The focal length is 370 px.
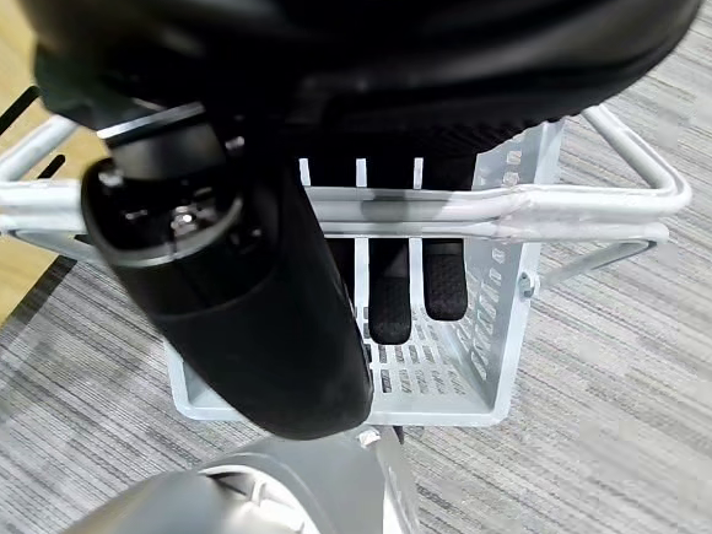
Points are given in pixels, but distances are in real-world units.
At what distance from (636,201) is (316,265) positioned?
0.314ft

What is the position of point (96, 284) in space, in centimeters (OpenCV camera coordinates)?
(-46.5, 3.1, 67.3)

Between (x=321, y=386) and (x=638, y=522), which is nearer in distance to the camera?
(x=321, y=386)

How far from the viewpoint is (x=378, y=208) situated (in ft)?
0.33

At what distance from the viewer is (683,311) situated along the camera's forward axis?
0.64 m

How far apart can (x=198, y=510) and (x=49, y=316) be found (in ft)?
2.22

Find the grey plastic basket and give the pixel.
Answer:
(460,339)

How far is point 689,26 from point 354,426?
115mm

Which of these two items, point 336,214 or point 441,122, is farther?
point 336,214

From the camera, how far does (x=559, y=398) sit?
23.42 inches

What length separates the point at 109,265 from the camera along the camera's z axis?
0.182ft

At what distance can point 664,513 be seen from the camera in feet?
1.75

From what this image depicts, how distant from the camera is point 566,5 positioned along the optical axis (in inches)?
1.87

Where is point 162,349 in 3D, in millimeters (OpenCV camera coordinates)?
(-329, 140, 636)

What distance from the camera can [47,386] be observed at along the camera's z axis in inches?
24.32

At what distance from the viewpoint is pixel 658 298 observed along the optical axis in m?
0.65

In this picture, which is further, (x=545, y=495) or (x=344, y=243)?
(x=545, y=495)

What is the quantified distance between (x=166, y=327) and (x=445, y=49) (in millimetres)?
60
